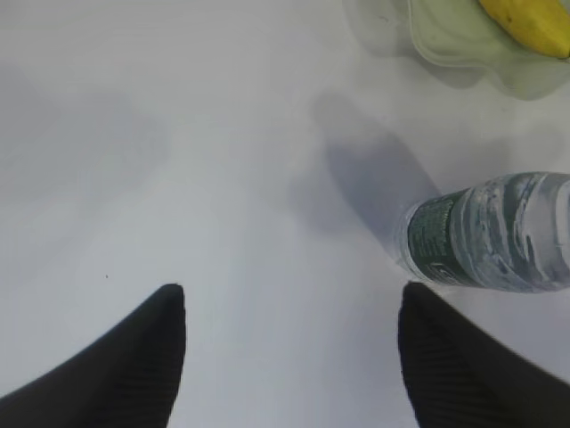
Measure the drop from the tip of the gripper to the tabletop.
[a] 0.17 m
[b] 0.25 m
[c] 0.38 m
[a]
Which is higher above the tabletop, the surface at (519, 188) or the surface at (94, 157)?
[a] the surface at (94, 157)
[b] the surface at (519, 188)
[b]
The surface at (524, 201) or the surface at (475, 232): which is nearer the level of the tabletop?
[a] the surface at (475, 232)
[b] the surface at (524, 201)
[a]
